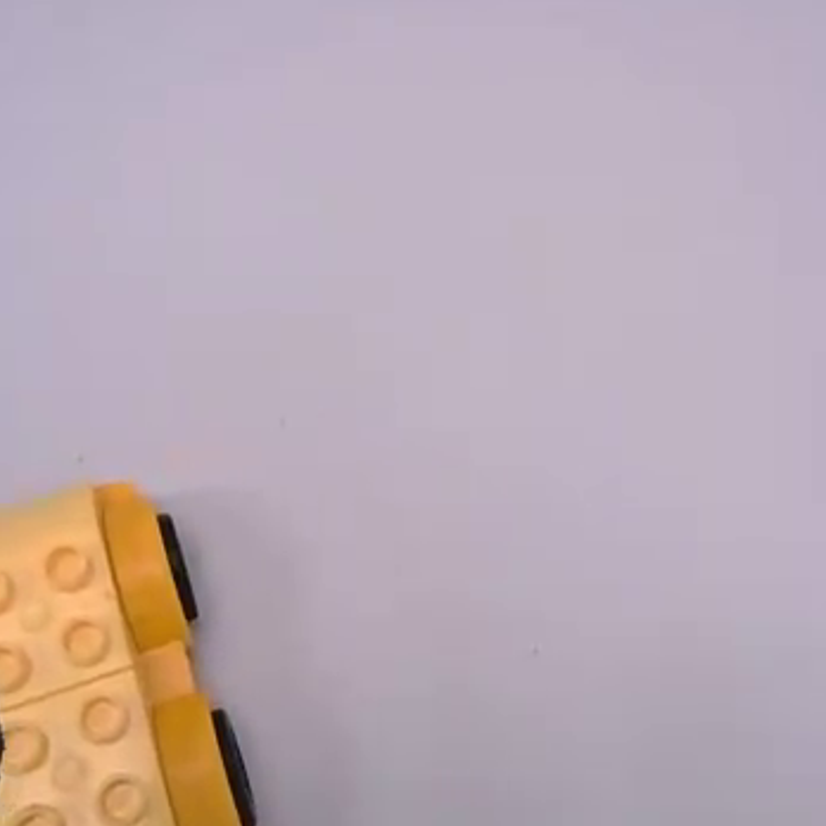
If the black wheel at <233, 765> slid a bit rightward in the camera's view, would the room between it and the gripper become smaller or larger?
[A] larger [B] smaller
[B]
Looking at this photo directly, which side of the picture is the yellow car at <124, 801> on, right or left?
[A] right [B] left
[B]
